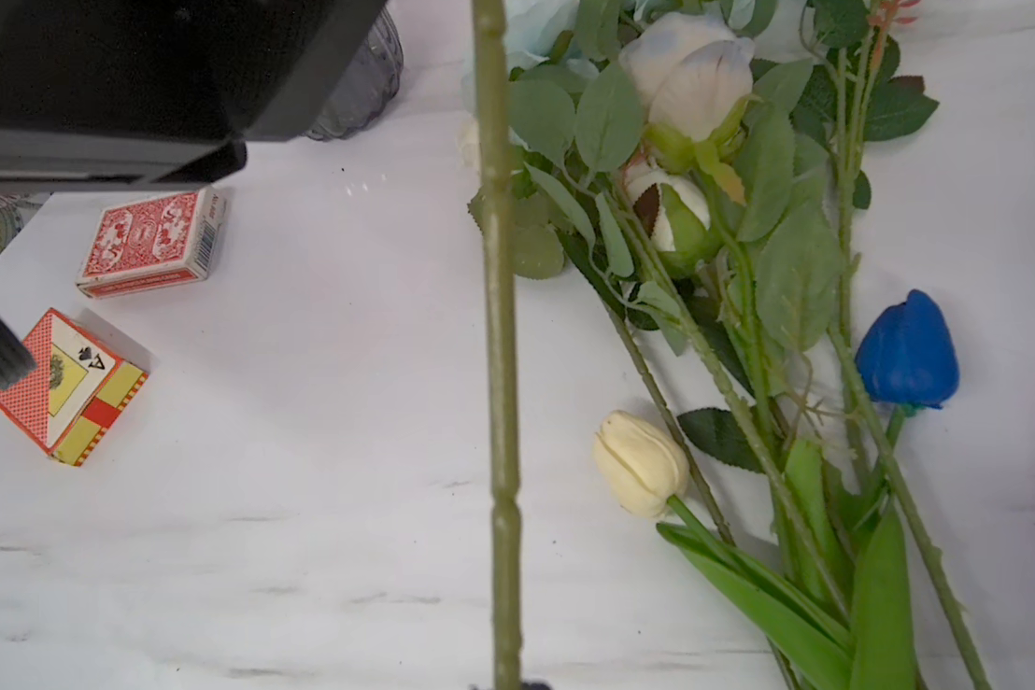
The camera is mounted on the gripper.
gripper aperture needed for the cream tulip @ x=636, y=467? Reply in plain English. I'd say 4.1 cm.
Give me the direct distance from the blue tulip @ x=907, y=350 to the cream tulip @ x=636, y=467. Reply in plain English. Looks like 11.3 cm.
